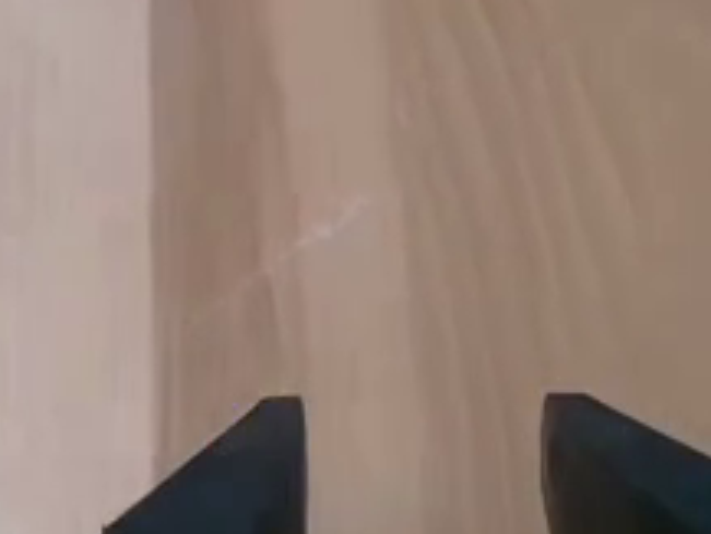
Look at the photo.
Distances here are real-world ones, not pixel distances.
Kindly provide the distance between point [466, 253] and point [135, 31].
About 3 inches apart.
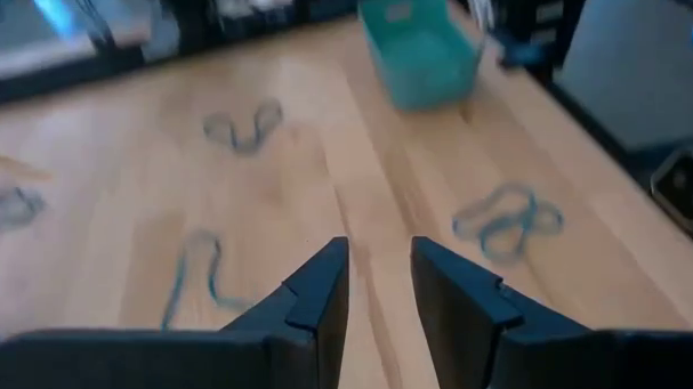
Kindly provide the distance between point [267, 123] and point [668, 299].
About 15 inches apart.
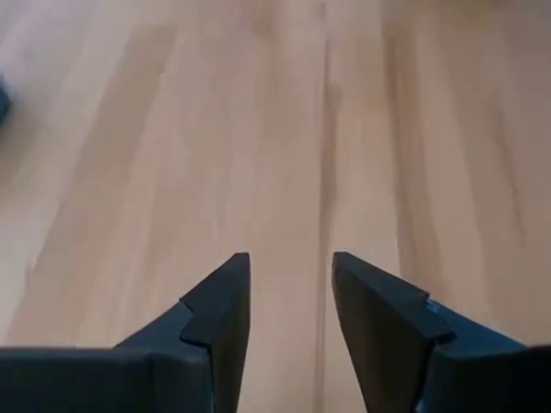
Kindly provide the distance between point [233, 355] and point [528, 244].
About 8 inches apart.
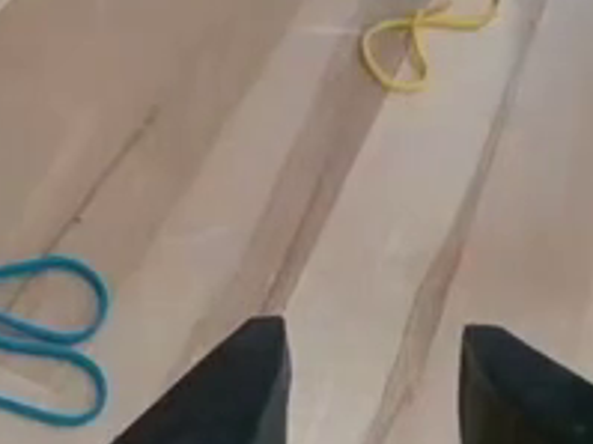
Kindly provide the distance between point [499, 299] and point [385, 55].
About 5 inches apart.
